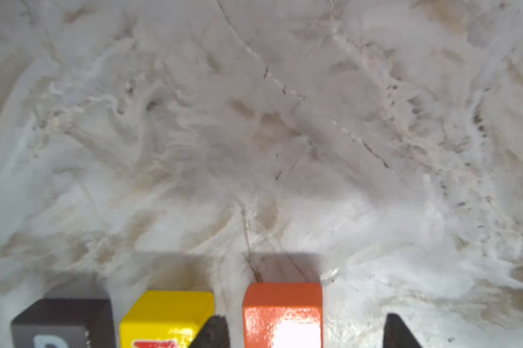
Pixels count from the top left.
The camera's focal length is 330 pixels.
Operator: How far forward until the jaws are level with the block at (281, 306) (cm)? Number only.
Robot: 2.0
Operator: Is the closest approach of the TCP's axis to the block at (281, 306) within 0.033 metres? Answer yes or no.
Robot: yes
